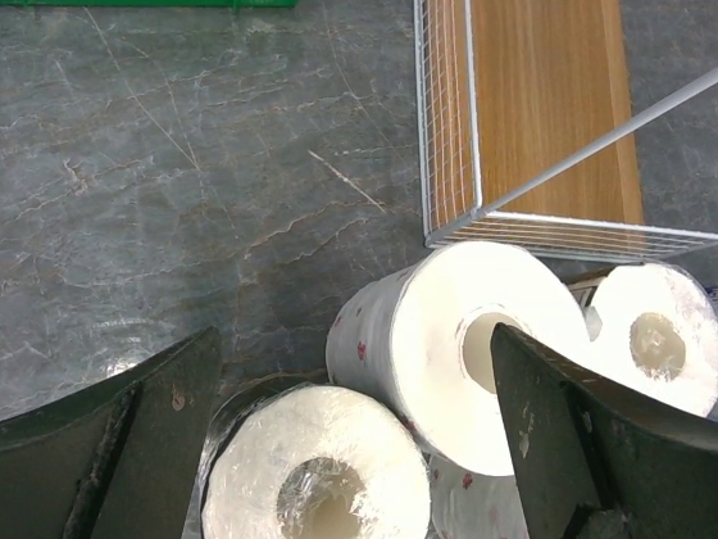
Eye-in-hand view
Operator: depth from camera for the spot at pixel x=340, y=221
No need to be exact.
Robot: 14 in.
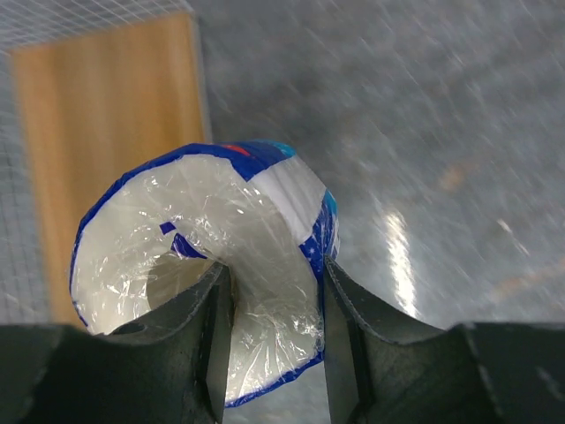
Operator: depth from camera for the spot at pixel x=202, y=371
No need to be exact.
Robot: 3 in.
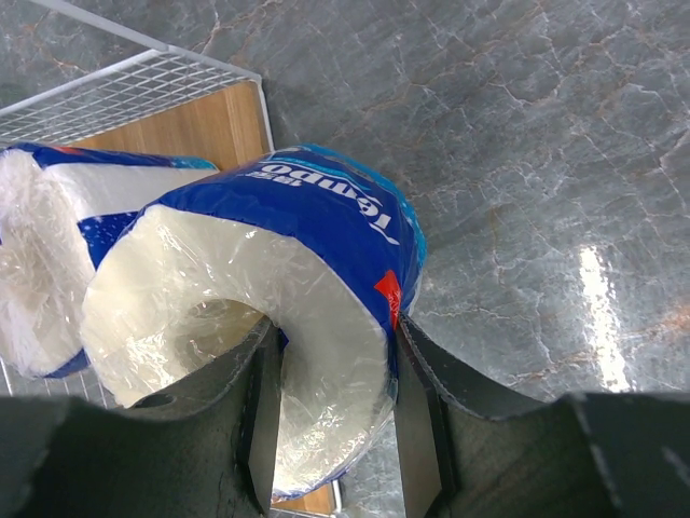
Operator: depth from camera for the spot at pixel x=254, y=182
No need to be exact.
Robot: 5 in.
